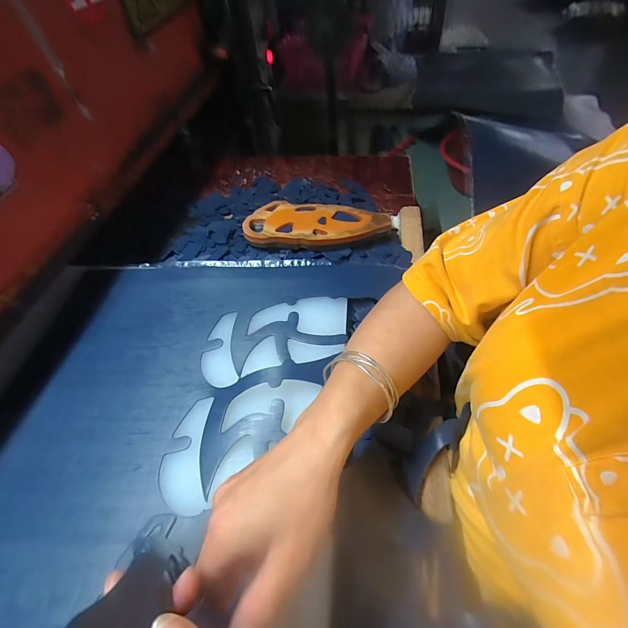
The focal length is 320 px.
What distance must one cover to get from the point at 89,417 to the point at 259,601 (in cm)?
27.5

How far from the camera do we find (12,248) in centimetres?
36.4

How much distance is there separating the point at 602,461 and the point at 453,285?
5.84 inches

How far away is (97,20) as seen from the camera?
17.58 inches

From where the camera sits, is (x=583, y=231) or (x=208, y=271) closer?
(x=583, y=231)

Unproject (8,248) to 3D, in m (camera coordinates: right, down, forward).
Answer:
(-0.340, -0.072, 0.361)

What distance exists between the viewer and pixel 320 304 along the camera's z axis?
1.384 feet

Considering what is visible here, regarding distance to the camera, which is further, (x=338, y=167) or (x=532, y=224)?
(x=338, y=167)

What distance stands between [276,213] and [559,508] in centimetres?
50.7

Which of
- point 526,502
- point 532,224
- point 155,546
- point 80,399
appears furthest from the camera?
point 80,399

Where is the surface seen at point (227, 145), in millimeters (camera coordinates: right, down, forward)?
(-239, -465, 896)

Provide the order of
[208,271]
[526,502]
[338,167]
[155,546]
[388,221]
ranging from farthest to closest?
[338,167], [388,221], [208,271], [155,546], [526,502]

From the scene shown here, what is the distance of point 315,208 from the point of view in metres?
0.562

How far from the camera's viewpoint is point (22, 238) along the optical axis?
0.375 m

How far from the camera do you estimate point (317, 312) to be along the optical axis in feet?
1.361

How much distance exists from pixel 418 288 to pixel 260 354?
0.649 ft

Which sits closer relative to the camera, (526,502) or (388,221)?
(526,502)

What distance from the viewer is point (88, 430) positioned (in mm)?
334

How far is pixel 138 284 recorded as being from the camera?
466 mm

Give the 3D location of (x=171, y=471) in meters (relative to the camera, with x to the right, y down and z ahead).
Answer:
(-0.134, 0.148, 0.306)

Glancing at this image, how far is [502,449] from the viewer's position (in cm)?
21.0

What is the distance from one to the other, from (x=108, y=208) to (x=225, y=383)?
0.351 metres

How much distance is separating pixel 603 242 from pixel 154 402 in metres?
0.396
